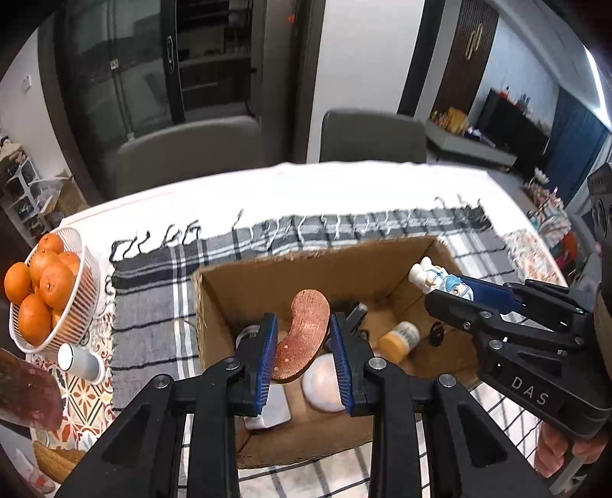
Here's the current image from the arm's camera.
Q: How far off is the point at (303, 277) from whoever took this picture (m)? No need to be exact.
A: Somewhere near 0.21m.
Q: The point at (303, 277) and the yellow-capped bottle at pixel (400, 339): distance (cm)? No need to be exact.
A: Estimated: 14cm.
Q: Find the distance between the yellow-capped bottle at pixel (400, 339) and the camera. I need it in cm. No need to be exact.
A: Maybe 25cm.
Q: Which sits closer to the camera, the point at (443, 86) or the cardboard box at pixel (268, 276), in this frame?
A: Going with the cardboard box at pixel (268, 276).
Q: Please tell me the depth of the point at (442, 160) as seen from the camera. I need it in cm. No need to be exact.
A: Somewhere near 209cm.
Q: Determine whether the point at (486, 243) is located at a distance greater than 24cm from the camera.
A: yes
